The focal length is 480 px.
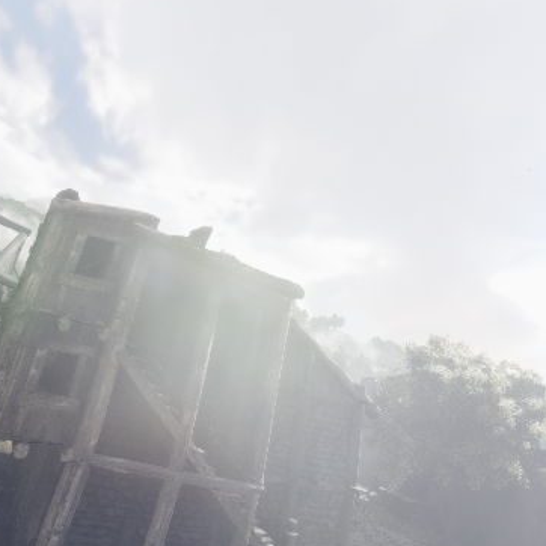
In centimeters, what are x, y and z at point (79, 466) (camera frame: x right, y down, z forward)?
(-436, 435, 1051)

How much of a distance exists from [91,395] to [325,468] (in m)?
9.04

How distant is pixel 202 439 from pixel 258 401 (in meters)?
2.19

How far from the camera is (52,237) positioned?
36.0 ft

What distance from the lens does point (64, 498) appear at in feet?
33.7

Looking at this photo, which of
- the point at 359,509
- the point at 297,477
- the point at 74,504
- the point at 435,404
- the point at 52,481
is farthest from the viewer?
the point at 359,509

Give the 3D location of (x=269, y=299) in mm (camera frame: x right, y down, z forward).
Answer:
(-155, 776, 13609)

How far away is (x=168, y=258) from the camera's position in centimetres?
1219

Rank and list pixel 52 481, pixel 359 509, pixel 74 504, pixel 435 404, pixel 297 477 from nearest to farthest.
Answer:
pixel 74 504
pixel 52 481
pixel 297 477
pixel 435 404
pixel 359 509

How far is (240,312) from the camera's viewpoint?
15622mm

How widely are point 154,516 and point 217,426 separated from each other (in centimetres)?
377

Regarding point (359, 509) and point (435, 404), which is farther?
point (359, 509)

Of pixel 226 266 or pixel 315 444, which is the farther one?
pixel 315 444

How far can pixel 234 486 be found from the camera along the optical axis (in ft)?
40.7

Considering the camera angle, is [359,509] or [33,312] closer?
[33,312]

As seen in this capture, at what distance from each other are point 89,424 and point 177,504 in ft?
15.3

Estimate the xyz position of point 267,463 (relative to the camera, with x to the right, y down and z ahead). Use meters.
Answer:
(-0.22, 6.15, 15.46)

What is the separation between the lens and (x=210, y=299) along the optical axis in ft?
42.0

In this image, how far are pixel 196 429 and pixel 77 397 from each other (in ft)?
14.7

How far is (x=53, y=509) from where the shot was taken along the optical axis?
401 inches

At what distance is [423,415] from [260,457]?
18.0 meters

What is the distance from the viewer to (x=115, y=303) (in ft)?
37.9

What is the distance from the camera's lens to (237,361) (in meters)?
15.4
